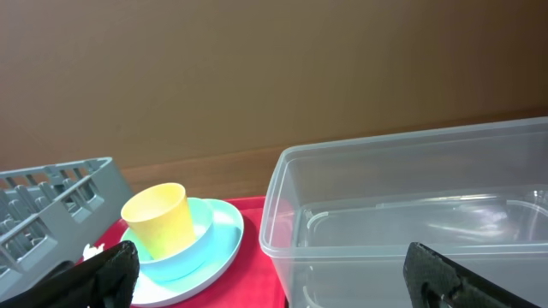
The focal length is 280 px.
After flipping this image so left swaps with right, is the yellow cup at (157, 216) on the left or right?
right
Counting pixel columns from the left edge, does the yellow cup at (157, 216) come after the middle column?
no
